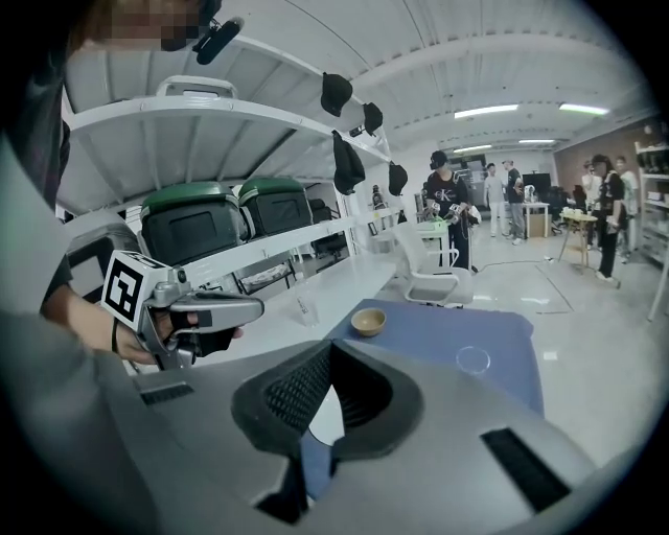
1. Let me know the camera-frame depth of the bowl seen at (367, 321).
Maybe 559 millimetres.
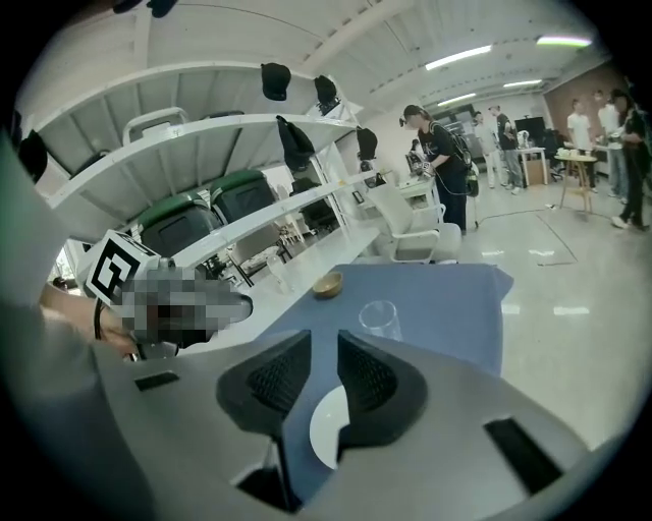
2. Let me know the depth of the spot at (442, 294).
Maybe 326 millimetres.
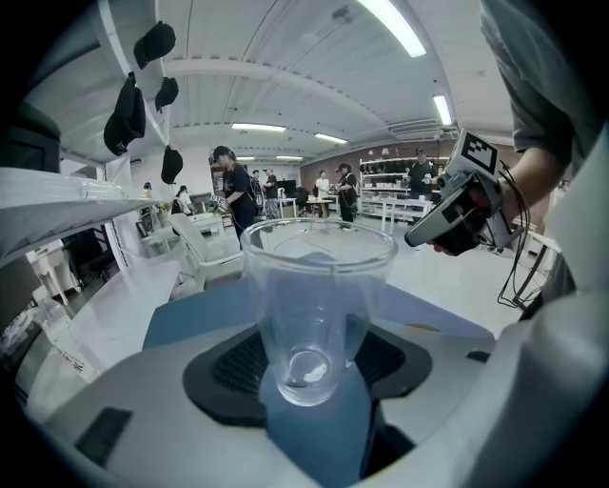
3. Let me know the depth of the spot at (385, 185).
Maybe 3585 millimetres.
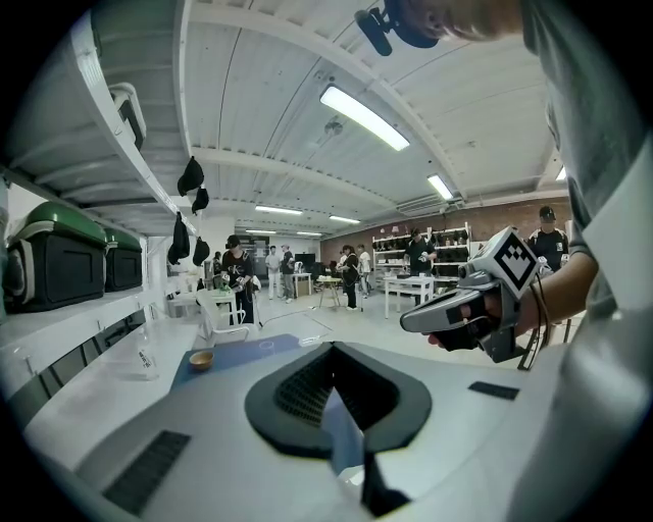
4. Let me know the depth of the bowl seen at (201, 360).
Maybe 533 millimetres.
